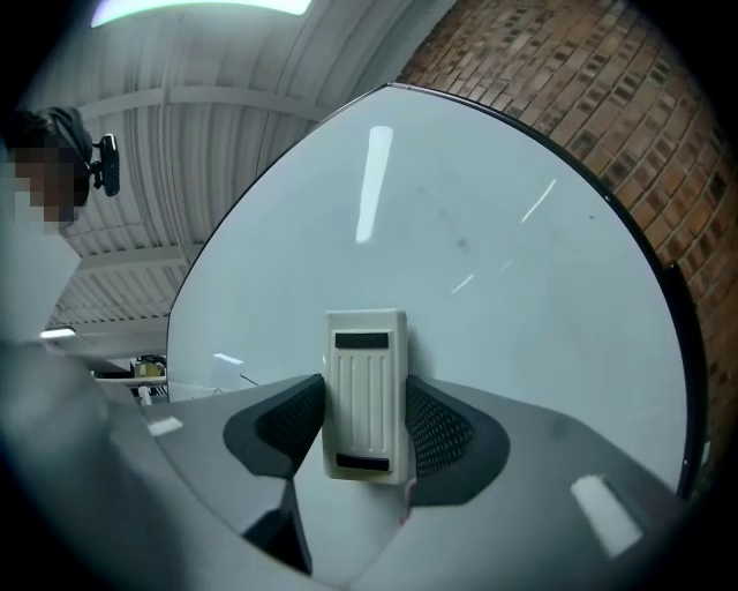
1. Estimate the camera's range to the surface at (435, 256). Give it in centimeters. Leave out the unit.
12.8
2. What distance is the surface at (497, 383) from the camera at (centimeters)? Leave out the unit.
9.1
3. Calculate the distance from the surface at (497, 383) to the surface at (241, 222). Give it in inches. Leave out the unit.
18.7
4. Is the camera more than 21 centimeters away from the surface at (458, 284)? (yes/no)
No.
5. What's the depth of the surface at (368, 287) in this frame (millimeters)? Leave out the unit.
145
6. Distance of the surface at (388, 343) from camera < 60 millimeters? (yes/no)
No.
